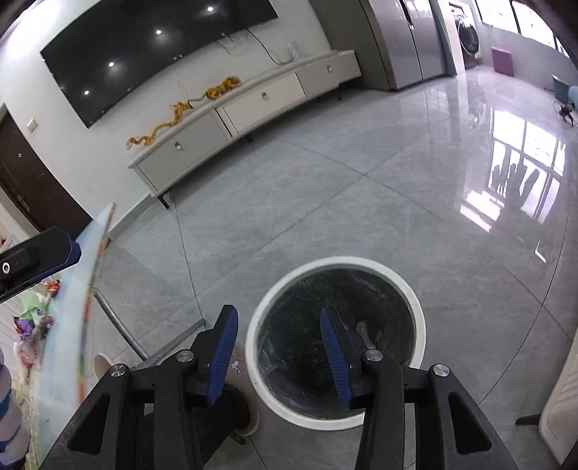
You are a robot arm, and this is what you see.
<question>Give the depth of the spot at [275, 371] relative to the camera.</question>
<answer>Approx. 311 millimeters.</answer>
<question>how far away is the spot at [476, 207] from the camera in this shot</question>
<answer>Approx. 614 millimeters.</answer>
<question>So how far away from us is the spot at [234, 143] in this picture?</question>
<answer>Approx. 1633 millimeters.</answer>
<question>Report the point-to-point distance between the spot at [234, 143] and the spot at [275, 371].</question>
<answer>Approx. 1639 millimeters.</answer>
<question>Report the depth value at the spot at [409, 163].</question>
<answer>Approx. 867 millimeters.</answer>
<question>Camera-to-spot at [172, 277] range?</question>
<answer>Approx. 928 millimeters.</answer>
